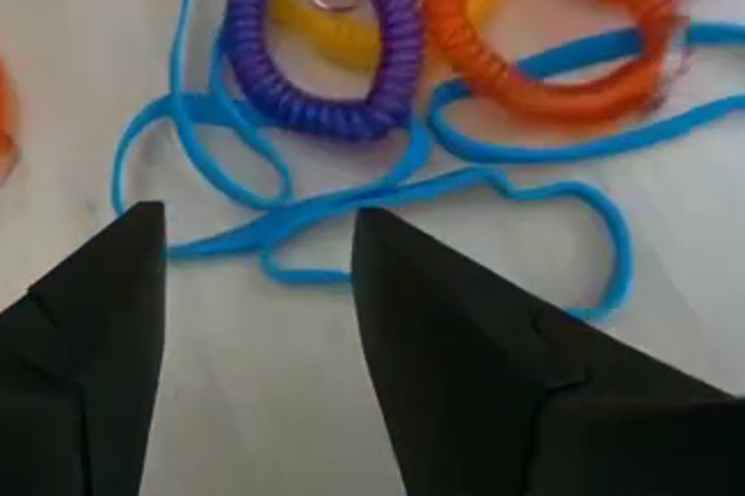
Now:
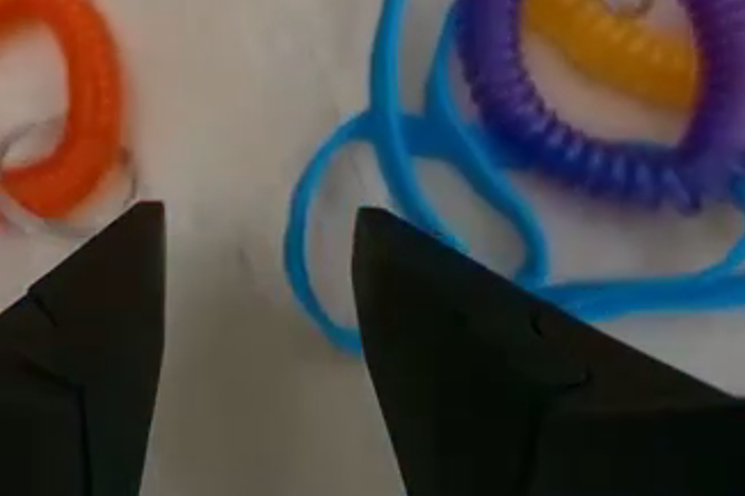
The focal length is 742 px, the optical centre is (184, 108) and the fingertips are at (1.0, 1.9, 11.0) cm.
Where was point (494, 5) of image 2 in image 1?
[244, 14]
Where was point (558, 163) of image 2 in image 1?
[289, 117]
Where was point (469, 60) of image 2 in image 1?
[231, 53]
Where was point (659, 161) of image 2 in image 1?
[350, 108]
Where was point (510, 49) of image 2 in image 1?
[256, 42]
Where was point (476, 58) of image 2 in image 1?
[235, 51]
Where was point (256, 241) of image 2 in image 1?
[98, 191]
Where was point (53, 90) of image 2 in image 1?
out of view
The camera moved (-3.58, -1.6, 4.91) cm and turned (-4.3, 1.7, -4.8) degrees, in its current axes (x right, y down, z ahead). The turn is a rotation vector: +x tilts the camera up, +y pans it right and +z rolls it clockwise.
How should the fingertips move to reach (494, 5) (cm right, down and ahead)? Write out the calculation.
Same point in image 1: (244, 14)
Lens distortion: small
Corrected for the turn = (244, 14) rotated by (4.3, -1.7, 4.8) degrees = (233, -38)
Disparity in x = 233 - 494 = -261 px
Pixels from centre = 233 - 184 = 49 px
Depth = (focal length * move right - pixels from centre * move ahead) / disparity = (742 * (-3.58) - 49 * 4.91) / (-261) = (-2656.36 - 240.59) / (-261) = -2896.95 / (-261) = 11.1 cm
Right of the camera = (x - centre x) * depth / focal length = (494 - 184) * 11.1 / 742 = 4.6 cm
Down from the camera = (y - centre y) * depth / focal length = (5 - 108) * 11.1 / 742 = -1.5 cm
Offset = (right, down, depth) - fingertips = (4.6, -1.5, 11.1) - (1.0, 1.9, 11.0) = (3.6, -3.4, 0.1) cm
Between the fingers? no
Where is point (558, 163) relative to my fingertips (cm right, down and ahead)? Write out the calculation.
Same point in image 1: (289, 117)
Lens distortion: small
Corrected for the turn = (289, 117) rotated by (4.3, -1.7, 4.8) degrees = (268, 69)
Disparity in x = 268 - 558 = -290 px
Pixels from centre = 268 - 184 = 84 px
Depth = (focal length * move right - pixels from centre * move ahead) / disparity = (742 * (-3.58) - 84 * 4.91) / (-290) = (-2656.36 - 412.44) / (-290) = -3068.8 / (-290) = 10.6 cm
Right of the camera = (x - centre x) * depth / focal length = (558 - 184) * 10.6 / 742 = 5.3 cm
Down from the camera = (y - centre y) * depth / focal length = (163 - 108) * 10.6 / 742 = 0.8 cm
Offset = (right, down, depth) - fingertips = (5.3, 0.8, 10.6) - (1.0, 1.9, 11.0) = (4.3, -1.1, -0.4) cm
Between the fingers? maybe
